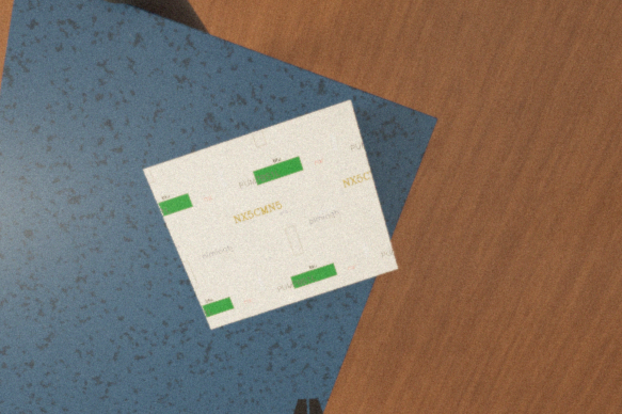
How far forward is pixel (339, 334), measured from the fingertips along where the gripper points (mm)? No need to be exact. Moving straight along its axis, the tool tip reaches the level of pixel (339, 334) after 326 mm.
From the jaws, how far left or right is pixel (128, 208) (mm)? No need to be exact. The left-right offset of pixel (128, 208) with respect to the end effector is 228 mm left.
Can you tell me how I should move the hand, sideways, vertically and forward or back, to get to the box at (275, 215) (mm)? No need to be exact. Relative to the gripper's fingertips, the box at (275, 215) is positioned 30 mm left, 48 mm up and 243 mm forward.
